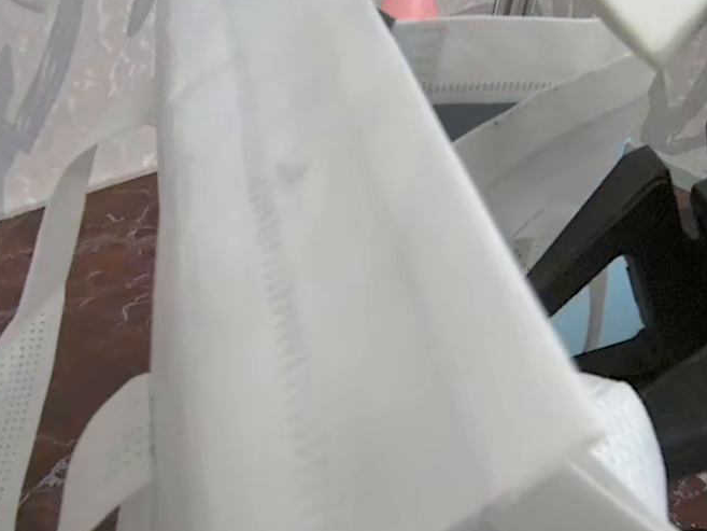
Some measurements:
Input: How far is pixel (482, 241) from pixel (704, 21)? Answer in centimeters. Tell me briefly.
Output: As the crow flies, pixel (482, 241) to pixel (704, 21) is 6.1 cm.
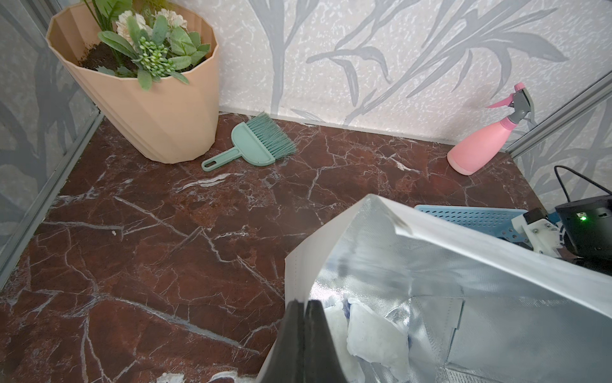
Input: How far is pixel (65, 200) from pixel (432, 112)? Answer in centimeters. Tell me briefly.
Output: As the crow flies, pixel (65, 200) to pixel (432, 112) is 81.8 cm.
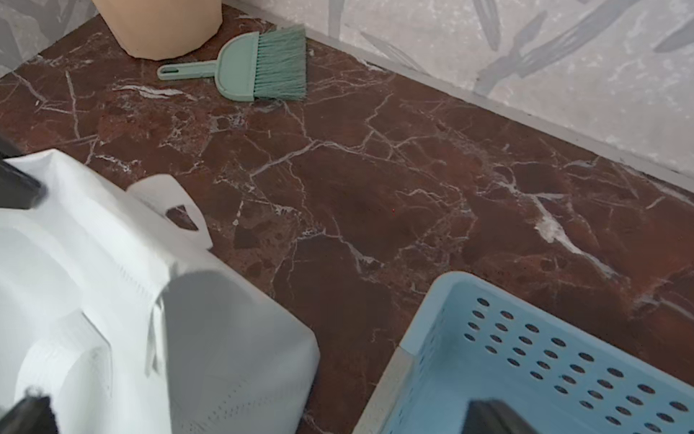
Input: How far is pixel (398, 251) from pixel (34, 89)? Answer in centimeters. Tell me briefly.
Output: As the crow flies, pixel (398, 251) to pixel (34, 89) is 51.2 cm.
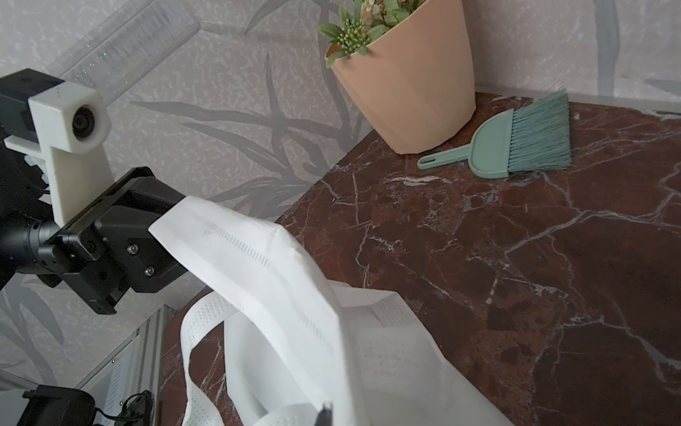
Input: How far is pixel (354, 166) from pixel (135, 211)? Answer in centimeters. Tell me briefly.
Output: As the crow flies, pixel (354, 166) to pixel (135, 211) is 45.0 cm.
